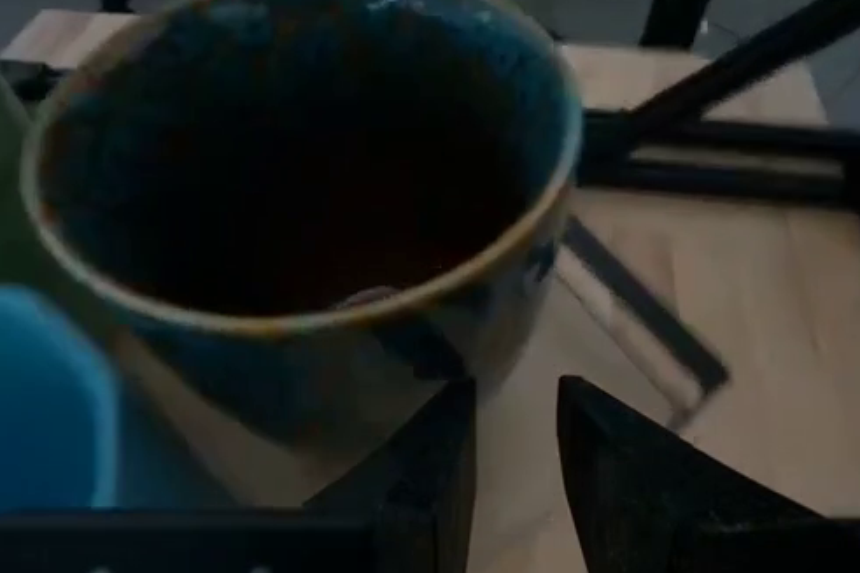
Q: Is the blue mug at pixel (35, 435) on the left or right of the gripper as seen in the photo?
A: It's left for the blue mug at pixel (35, 435).
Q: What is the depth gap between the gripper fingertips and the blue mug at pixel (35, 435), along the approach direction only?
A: Looks like 16 mm.
